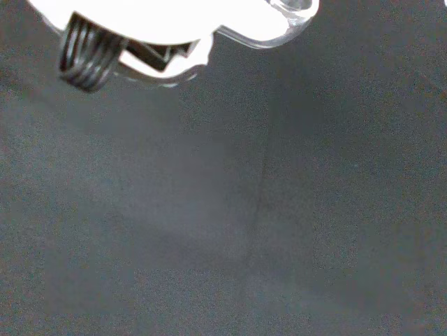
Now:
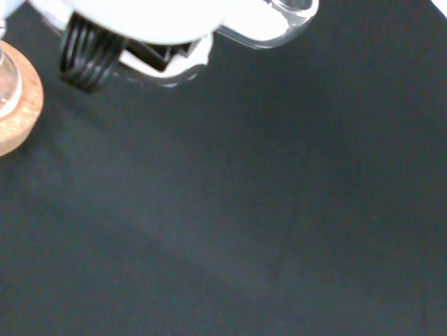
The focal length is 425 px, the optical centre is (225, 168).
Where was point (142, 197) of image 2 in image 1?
[96, 168]
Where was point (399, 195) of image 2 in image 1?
[379, 144]
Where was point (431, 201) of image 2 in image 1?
[414, 148]
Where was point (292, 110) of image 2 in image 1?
[252, 72]
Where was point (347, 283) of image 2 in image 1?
[331, 234]
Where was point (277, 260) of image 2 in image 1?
[252, 218]
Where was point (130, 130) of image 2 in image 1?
[76, 105]
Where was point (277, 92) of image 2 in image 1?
[234, 56]
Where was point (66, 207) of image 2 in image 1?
[13, 185]
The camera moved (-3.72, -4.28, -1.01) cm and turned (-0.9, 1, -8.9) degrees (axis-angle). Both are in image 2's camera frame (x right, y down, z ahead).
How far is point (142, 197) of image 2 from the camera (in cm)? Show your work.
In image 1: (96, 168)
Lens distortion: small
Corrected for the turn = (96, 168) rotated by (0.9, -1, 8.9) degrees = (90, 141)
Parallax in y = 141 − 197 = -56 px
Pixels from centre = 141 − 168 = -27 px
Depth = (focal length × move down − pixels from centre × move ahead) ÷ parallax = (425 × (-4.28) − (-27) × (-1.01)) ÷ (-56) = (-1819 − 27.27) ÷ (-56) = -1846.27 ÷ (-56) = 33.0 cm
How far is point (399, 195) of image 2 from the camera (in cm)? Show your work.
In image 1: (379, 144)
Lens distortion: small
Corrected for the turn = (379, 144) rotated by (0.9, -1, 8.9) degrees = (373, 161)
Parallax in y = 161 − 195 = -34 px
Pixels from centre = 161 − 168 = -7 px
Depth = (focal length × move down − pixels from centre × move ahead) ÷ parallax = (425 × (-4.28) − (-7) × (-1.01)) ÷ (-34) = (-1819 − 7.07) ÷ (-34) = -1826.07 ÷ (-34) = 53.7 cm
